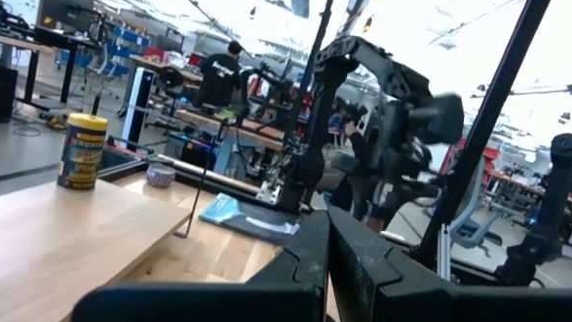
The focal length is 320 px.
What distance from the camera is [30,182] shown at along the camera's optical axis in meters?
2.320

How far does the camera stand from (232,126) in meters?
2.259

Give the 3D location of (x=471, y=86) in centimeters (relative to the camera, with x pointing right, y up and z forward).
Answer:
(231.5, 93.1, 387.5)

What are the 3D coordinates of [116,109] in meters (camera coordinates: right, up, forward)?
(-2.147, 0.647, 4.052)

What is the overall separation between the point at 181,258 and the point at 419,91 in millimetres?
451

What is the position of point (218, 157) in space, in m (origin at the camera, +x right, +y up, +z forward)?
(-0.505, 0.024, 2.397)

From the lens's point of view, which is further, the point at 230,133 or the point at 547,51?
the point at 547,51

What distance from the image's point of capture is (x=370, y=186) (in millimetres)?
523

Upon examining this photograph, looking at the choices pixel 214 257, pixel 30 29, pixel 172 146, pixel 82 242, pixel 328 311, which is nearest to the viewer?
pixel 82 242

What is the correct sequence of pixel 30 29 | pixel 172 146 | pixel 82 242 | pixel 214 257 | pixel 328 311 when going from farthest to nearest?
pixel 30 29, pixel 172 146, pixel 214 257, pixel 328 311, pixel 82 242

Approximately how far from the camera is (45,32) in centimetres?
342.4

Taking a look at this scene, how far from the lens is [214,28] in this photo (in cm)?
428.0

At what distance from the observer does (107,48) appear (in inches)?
159.56

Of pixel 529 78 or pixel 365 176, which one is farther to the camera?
pixel 529 78

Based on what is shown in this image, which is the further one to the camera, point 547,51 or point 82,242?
point 547,51

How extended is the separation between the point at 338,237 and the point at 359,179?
0.457 metres

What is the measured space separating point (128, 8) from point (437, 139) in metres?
4.773

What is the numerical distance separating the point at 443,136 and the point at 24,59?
15.040ft

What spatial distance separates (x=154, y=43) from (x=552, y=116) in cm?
512.6

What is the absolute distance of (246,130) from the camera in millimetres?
2268

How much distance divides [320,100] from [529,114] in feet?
14.141

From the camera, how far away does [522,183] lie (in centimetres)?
388.4

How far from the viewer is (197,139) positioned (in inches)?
98.41
